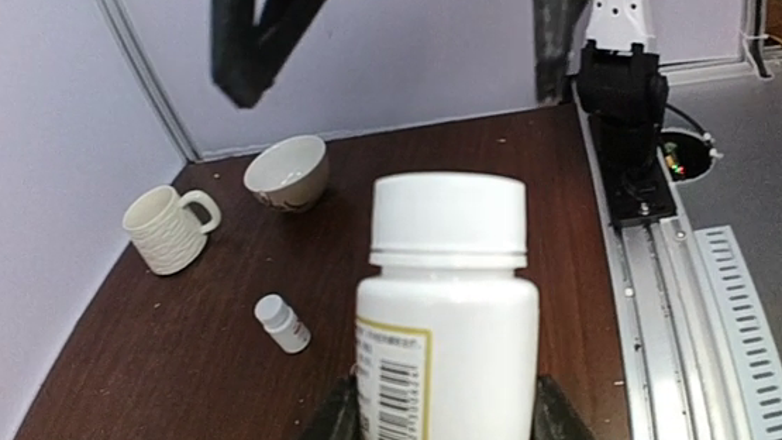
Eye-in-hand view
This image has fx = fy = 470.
Suppose the wrist-camera picture is spun 180 degrees. Of the cap seen at x=431, y=213 or the white bottle seen at x=447, y=329, which ends up closer to the image's bottom?
the cap
Which border of the frame, right or left, lies nearest the mug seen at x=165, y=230?
left
Which way, left or right in the image, would the mug be shoved if the white bottle seen at x=447, y=329 were pushed straight into it?
left
To make 'the cap seen at x=431, y=213 is ___ the camera than the mug' false, which would you put in the blank, farther from or closer to?
farther from
If a loop walks image rows from top to bottom, which of the cap seen at x=431, y=213 or the white bottle seen at x=447, y=329 does it hit first?
the cap
If someone denied that the cap seen at x=431, y=213 is farther from the camera than the mug, would they be wrong or right?
right
